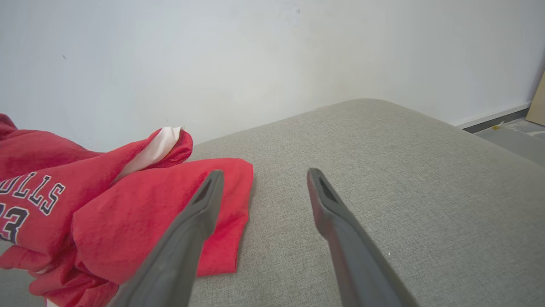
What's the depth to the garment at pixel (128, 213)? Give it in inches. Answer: The camera is 7.0 in from the garment at pixel (128, 213).
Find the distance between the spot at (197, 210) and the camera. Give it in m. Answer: Somewhere near 0.080 m.
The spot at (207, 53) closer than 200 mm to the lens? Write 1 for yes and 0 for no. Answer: 0
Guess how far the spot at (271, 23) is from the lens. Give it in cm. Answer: Roughly 49.7 cm.
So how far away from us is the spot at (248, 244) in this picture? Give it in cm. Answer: Somewhere near 20.0 cm.
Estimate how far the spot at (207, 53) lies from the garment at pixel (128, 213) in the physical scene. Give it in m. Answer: Somewhere around 0.465 m.
